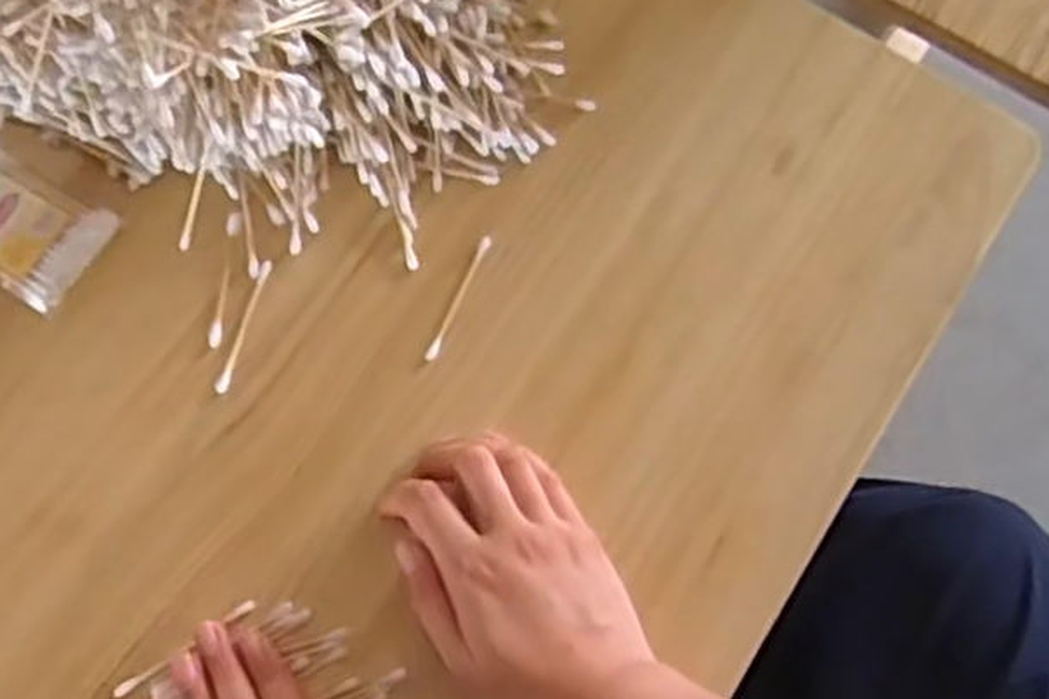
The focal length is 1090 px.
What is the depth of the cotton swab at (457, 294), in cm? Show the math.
Opposite edges: (489, 234), (426, 365)
Physical span ≈ 7.4 cm
Span in pixels = √((489 − 426)² + (365 − 234)²) = 145 px
Depth = focal length × physical span / span in pixels = 1090 × 7.4 / 145 = 55.6 cm
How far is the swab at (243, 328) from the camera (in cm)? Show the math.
Opposite edges: (268, 261), (217, 396)
Physical span ≈ 7.3 cm
Span in pixels = √((268 − 217)² + (396 − 261)²) = 144 px
Depth = focal length × physical span / span in pixels = 1090 × 7.3 / 144 = 55.3 cm
